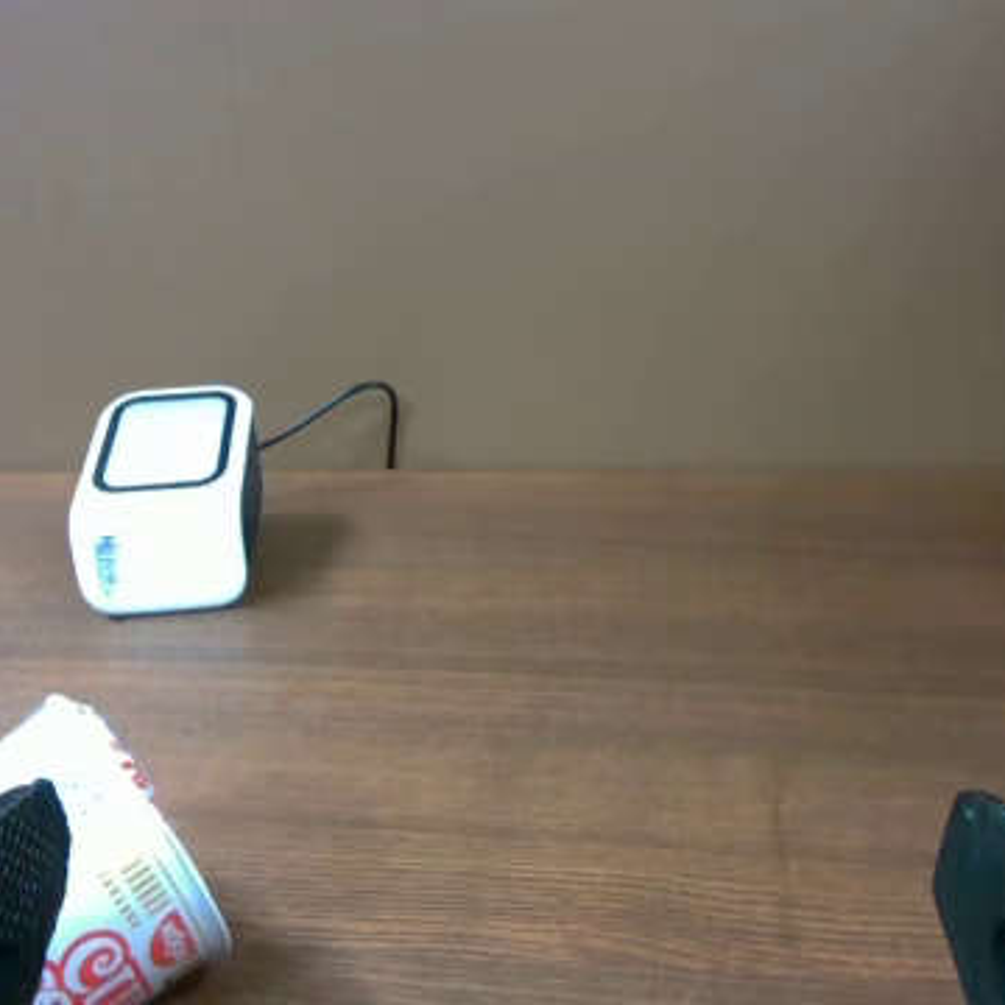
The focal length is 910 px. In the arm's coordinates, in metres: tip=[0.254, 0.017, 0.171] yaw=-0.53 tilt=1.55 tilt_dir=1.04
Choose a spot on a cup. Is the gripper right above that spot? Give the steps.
Cup: at (140, 925)
Spot straight below the gripper: below the image
Gap right in the image ≈ -0.103 m
Gap up in the image ≈ 0.096 m
Image right, in the arm's axes = (cos(yaw), sin(yaw)) = (cos(-0.53), sin(-0.53)) = (0.863, -0.506)
Image up, in the arm's axes = (-sin(yaw), cos(yaw)) = (0.506, 0.863)
Move = gap right × image right + gap up × image up = -0.103 × (0.863, -0.506) + 0.096 × (0.506, 0.863) = (-0.040, 0.135) m
Target = tip + move = (0.254, 0.017) + (-0.040, 0.135) = (0.214, 0.152) m
Distance to move = √((-0.040)² + 0.135²) = 0.141 m
Lined up (within 0.02 m)? 0.141 ≥ 0.02, so no
